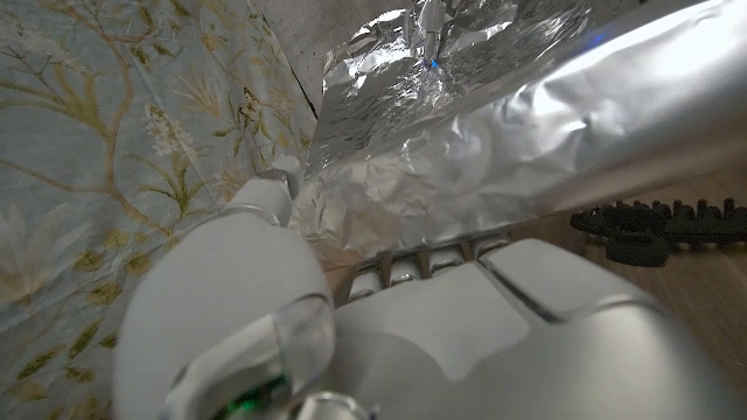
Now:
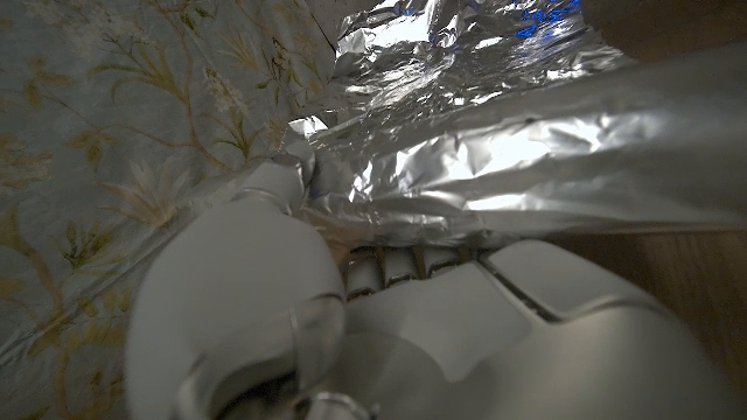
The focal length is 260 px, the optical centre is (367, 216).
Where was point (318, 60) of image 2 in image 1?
[293, 116]
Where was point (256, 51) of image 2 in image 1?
[221, 98]
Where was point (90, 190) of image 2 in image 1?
out of view
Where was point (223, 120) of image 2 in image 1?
[160, 165]
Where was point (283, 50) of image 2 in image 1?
[254, 101]
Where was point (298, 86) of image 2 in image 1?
[265, 139]
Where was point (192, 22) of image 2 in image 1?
[144, 57]
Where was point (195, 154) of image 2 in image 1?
[106, 203]
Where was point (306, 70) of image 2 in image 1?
[278, 124]
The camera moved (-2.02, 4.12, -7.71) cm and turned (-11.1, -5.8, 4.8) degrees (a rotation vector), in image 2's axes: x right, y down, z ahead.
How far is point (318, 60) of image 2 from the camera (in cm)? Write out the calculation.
Match in image 1: (293, 116)
Lens distortion: small, but non-square pixels can throw off triangulation
Depth by eye ≈ 79.8 cm
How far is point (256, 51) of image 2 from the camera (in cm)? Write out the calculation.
Match in image 1: (221, 98)
Lens distortion: small, but non-square pixels can throw off triangulation
Depth by eye ≈ 62.6 cm
